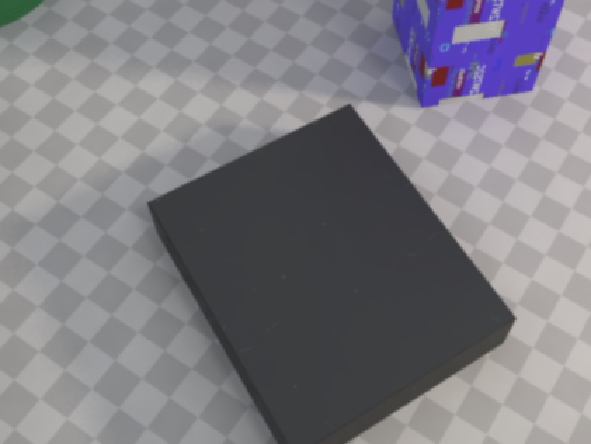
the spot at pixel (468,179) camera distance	45.3 cm.
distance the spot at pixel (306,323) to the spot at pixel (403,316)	4.4 cm.
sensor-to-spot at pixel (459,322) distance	37.9 cm.
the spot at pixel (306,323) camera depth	38.0 cm.
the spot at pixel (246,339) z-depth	37.8 cm.
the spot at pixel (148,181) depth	45.6 cm.
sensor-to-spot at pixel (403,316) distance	38.1 cm.
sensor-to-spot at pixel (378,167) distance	41.9 cm.
